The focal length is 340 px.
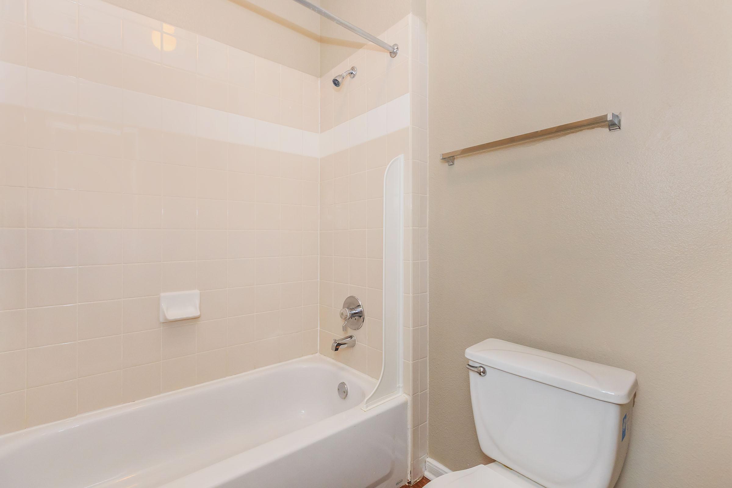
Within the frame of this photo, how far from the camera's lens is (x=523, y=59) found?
1.30 meters

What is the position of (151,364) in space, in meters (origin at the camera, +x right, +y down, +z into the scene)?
(-0.95, 0.53, 1.54)

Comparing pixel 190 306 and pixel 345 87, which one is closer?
pixel 190 306

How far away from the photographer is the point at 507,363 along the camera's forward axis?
3.65 ft

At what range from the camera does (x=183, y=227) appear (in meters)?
1.61

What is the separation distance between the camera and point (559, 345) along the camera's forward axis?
3.92 feet

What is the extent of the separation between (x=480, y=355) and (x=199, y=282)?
1296 mm

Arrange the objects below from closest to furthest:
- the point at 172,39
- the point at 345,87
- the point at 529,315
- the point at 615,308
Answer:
the point at 615,308
the point at 529,315
the point at 172,39
the point at 345,87

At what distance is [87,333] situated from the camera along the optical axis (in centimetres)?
139

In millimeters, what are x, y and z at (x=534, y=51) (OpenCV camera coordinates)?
(618, -708, 1267)

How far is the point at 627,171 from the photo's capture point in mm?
1039

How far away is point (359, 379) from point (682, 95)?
1.62 meters

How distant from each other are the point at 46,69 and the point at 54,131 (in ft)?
0.75

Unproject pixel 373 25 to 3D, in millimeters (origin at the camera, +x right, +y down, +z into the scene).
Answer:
(39, -1102, 1741)

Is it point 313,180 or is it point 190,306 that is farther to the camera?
point 313,180

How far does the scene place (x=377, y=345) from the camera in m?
1.71

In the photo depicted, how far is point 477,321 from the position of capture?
1.43 m

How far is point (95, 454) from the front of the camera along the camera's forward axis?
1.36 meters

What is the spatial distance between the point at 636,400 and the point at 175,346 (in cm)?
178

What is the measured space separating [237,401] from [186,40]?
175 centimetres

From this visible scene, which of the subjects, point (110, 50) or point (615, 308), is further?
point (110, 50)

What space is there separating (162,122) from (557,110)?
1.62m

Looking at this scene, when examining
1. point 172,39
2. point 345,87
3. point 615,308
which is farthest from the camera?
point 345,87
